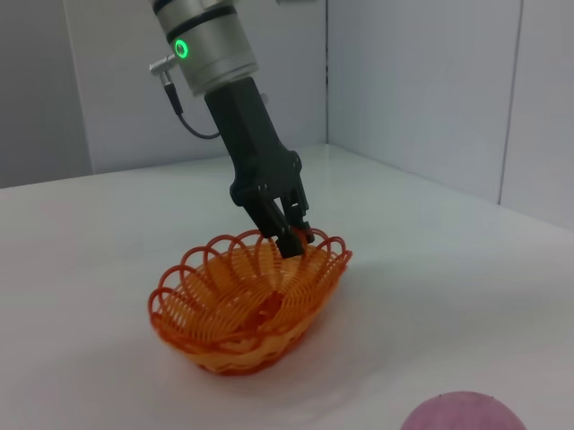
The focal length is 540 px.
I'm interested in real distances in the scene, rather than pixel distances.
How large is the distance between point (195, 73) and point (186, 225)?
26.0 centimetres

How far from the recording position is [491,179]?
24.77 inches

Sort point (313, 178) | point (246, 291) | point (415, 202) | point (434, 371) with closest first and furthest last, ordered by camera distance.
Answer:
1. point (434, 371)
2. point (246, 291)
3. point (415, 202)
4. point (313, 178)

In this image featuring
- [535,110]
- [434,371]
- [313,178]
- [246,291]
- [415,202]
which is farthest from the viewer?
[313,178]

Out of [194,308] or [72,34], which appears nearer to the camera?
[194,308]

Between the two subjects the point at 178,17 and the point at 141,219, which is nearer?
the point at 178,17

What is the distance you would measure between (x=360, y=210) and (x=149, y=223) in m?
0.240

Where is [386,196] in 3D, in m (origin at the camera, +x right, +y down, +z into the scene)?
(0.115, -0.025, 0.671)

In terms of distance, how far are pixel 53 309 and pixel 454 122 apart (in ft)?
1.606

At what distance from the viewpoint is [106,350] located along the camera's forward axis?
14.60 inches

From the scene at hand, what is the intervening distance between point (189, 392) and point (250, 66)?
214mm

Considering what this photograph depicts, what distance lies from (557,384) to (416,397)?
0.277ft

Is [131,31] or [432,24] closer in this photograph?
[432,24]

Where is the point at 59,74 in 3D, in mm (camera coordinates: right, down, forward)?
(-376, -229, 885)

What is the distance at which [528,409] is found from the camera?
302mm

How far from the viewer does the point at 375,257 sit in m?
0.501

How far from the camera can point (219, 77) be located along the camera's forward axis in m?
0.358

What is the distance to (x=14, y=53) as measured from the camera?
855 millimetres

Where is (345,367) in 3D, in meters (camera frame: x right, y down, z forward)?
(0.033, 0.096, 0.344)

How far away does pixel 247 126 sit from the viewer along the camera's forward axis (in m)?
0.364

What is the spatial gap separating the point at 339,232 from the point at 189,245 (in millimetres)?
153

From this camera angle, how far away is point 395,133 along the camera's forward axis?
776 mm

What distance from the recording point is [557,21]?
51.7 centimetres
